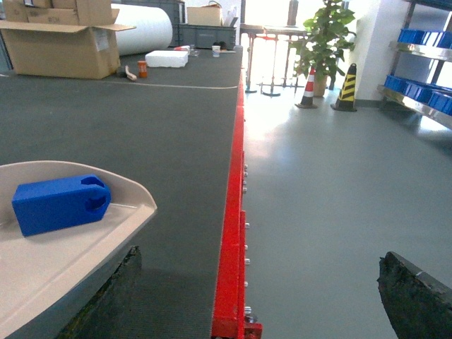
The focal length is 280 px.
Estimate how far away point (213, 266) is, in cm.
42.1
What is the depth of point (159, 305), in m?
0.358
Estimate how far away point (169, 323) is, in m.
0.337
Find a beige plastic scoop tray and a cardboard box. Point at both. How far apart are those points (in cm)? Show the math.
Beige plastic scoop tray: at (43, 265), depth ≈ 27.2 cm
Cardboard box: at (38, 15), depth ≈ 132.0 cm
Gap across the image ≈ 112.2 cm
Depth gap = 132.0 - 27.2 = 104.8 cm
Total distance = sqrt(gap across the image^2 + depth gap^2) = sqrt(112.2^2 + 104.8^2) = 153.5 cm
